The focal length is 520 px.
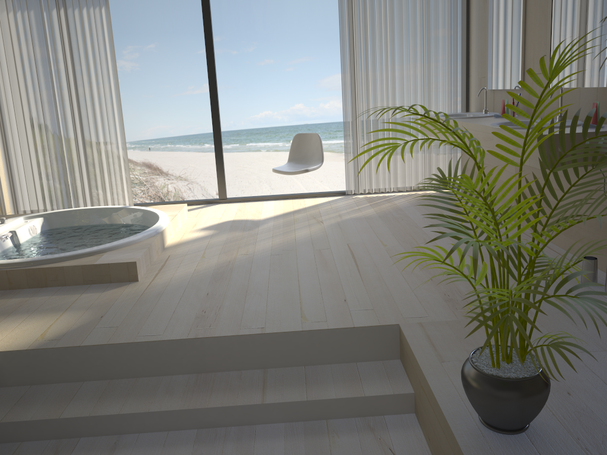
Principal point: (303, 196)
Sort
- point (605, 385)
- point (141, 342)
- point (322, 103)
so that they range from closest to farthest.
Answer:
point (605, 385), point (141, 342), point (322, 103)

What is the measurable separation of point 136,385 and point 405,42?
3.88 metres

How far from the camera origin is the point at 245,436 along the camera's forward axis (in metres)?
2.07

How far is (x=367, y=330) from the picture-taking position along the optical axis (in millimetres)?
2364

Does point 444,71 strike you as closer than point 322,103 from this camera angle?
Yes

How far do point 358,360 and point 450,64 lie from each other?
3452 mm

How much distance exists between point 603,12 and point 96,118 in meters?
4.15

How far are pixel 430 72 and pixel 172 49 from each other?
1104 cm

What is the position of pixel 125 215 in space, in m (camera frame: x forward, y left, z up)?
(4.53, 1.53, -0.17)

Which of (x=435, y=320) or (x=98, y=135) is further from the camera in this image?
(x=98, y=135)

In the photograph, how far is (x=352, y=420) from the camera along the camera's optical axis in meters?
2.12

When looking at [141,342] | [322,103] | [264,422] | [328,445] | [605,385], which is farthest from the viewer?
[322,103]

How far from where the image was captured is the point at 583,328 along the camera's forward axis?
7.31ft

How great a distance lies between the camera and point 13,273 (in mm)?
3087

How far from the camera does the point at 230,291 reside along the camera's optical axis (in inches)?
113

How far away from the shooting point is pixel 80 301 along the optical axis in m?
2.87

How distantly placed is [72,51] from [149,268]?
2578mm

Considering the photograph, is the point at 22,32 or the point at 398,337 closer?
the point at 398,337

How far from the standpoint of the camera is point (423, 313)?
8.08 ft

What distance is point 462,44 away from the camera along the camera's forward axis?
4954 mm

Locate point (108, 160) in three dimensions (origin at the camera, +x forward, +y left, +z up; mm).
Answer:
(5026, 1865, 337)

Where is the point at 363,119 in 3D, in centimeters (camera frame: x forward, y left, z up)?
(504, -57, 73)

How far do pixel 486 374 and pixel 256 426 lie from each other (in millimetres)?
1014
